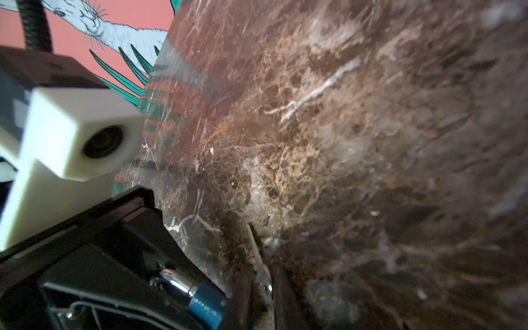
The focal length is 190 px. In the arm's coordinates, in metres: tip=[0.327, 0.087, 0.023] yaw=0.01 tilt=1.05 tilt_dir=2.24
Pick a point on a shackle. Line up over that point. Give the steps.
Shackle: at (177, 281)
Going straight down, the gripper lands at: (273, 273)
Offset right in the image ≈ -0.039 m
Offset up in the image ≈ -0.004 m
Image right, in the arm's axes = (cos(yaw), sin(yaw)) = (cos(0.01), sin(0.01)) = (1.000, 0.010)
Image up, in the arm's axes = (-sin(yaw), cos(yaw)) = (-0.010, 1.000)
Move = offset right · image right + offset up · image up = -0.039 · (1.000, 0.010) + (-0.004) · (-0.010, 1.000) = (-0.039, -0.004) m
Target = tip + move = (0.327, 0.087) + (-0.039, -0.004) = (0.288, 0.083) m
Distance to move = √((-0.039)² + (-0.004)²) = 0.039 m
Lined up to begin with (within 0.02 m)? 0.039 ≥ 0.02, so no
